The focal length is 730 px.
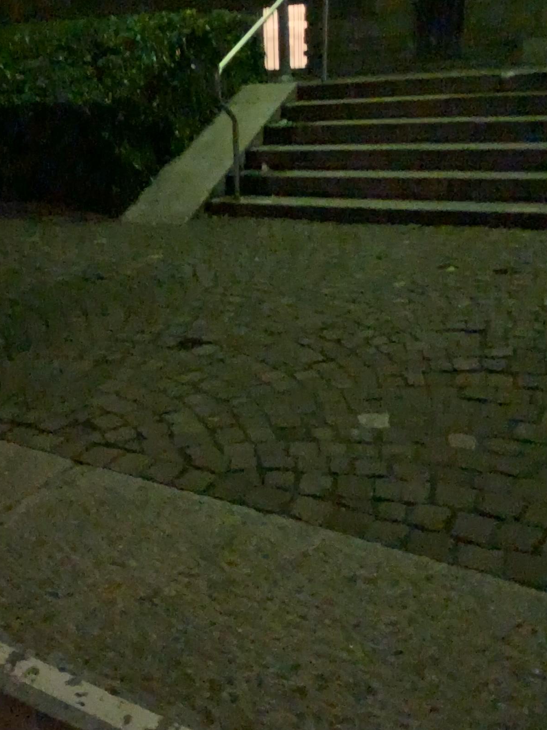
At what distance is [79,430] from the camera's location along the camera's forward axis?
2.11 m

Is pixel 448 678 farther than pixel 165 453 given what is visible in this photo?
No

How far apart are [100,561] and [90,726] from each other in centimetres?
42

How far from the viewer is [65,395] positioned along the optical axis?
2355 mm

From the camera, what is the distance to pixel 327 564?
1.49 m

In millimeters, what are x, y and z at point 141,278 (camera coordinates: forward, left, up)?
(3706, 674, 443)

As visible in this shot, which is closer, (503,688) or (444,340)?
(503,688)

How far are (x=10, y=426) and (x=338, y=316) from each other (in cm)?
140

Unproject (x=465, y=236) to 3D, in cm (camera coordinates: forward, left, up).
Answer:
(432, -113, 75)

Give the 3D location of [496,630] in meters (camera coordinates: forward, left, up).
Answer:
(1.31, -0.40, -0.47)

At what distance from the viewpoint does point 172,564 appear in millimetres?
1500

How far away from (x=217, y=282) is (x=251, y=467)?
1.84 metres

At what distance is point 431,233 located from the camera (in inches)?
176

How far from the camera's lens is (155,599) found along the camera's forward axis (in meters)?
1.40

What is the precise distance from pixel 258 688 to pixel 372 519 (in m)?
0.55

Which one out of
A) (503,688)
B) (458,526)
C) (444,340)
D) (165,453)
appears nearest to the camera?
(503,688)

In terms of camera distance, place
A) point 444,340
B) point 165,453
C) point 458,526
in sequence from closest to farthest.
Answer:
point 458,526, point 165,453, point 444,340

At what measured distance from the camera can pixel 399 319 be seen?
9.60 ft

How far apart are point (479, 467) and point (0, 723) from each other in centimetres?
122

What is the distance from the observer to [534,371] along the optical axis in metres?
2.40

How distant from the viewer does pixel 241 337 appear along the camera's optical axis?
9.26ft

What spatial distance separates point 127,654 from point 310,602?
0.35m

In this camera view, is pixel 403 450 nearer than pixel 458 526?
No
